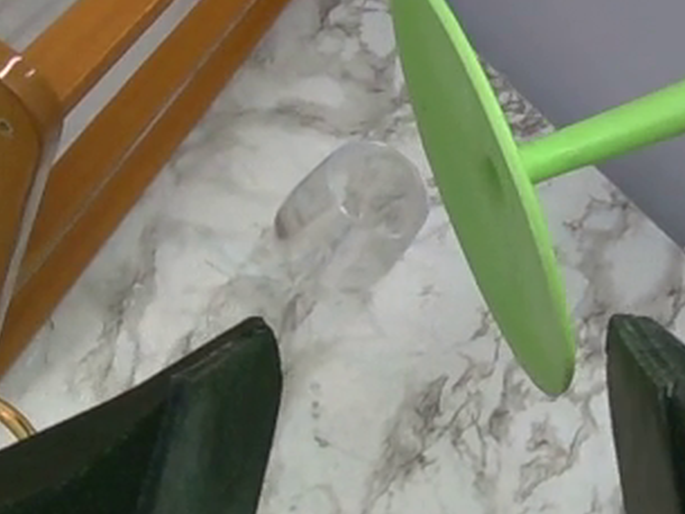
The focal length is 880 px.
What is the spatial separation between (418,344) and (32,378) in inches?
9.93

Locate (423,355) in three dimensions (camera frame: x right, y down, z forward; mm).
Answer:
(59, 70, 633)

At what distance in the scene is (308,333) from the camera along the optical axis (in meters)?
0.605

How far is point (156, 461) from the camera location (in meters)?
0.096

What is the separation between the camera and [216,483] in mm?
115

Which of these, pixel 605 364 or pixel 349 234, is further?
pixel 605 364

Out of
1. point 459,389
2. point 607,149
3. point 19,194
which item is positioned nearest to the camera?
point 607,149

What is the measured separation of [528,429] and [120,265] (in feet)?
1.003

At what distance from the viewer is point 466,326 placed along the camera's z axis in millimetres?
660

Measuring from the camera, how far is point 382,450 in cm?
58.7

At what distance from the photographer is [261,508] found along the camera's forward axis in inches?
21.19

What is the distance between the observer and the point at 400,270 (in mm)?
660

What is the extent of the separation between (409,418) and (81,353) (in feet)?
0.698

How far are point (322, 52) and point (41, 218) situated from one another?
0.388m

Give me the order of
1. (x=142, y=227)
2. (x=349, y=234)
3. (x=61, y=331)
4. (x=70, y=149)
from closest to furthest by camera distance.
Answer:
(x=70, y=149)
(x=349, y=234)
(x=61, y=331)
(x=142, y=227)

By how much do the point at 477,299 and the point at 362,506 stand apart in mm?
191

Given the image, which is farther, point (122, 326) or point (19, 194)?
point (122, 326)

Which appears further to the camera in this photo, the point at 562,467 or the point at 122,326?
the point at 562,467

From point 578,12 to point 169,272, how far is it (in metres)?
0.447

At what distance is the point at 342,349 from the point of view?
1.997 feet

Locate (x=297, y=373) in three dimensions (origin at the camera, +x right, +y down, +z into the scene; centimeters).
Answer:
(-2.7, 7.6, 58.8)

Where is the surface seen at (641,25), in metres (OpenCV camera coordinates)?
(0.268, -0.209, 0.756)

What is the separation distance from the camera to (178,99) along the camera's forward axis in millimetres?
619
